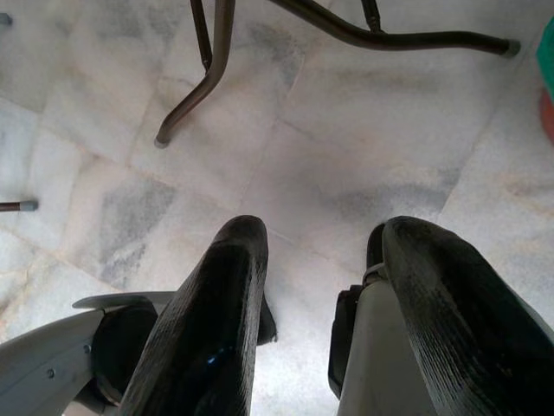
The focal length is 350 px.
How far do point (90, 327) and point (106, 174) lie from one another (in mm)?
523

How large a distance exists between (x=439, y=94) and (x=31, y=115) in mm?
910

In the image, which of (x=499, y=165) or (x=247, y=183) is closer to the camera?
(x=499, y=165)

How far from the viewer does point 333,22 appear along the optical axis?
0.408 meters

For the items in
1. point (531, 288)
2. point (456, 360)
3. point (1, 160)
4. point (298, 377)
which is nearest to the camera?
point (456, 360)

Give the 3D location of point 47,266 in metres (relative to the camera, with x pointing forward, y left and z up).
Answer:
(0.804, 0.530, -0.141)

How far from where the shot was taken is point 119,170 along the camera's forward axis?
0.750 meters

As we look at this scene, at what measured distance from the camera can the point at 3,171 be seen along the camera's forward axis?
2.825ft

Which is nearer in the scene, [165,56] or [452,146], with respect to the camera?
[452,146]

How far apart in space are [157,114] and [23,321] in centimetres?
58.5

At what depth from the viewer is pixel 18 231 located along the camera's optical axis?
0.834 metres

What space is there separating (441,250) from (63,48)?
3.332 ft

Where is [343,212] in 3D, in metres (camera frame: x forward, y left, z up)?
(0.614, -0.117, -0.013)

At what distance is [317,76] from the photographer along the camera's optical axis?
629mm

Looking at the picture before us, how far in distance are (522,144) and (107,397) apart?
640 mm

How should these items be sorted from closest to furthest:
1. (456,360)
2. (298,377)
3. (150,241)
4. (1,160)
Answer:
1. (456,360)
2. (298,377)
3. (150,241)
4. (1,160)

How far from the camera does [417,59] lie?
58.4 cm

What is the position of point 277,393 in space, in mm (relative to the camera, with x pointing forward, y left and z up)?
(640, -1, -344)

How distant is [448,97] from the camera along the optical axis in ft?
1.875

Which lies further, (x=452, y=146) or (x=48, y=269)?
(x=48, y=269)

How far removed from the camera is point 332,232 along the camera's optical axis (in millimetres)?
618

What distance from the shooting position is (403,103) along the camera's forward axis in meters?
0.590

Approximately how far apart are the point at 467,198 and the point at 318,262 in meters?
0.267
